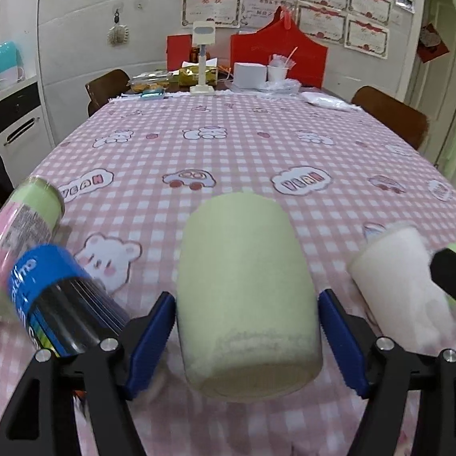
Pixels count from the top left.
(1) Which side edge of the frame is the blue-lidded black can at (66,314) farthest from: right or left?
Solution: Right
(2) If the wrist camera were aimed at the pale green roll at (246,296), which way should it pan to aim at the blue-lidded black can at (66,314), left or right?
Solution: Left
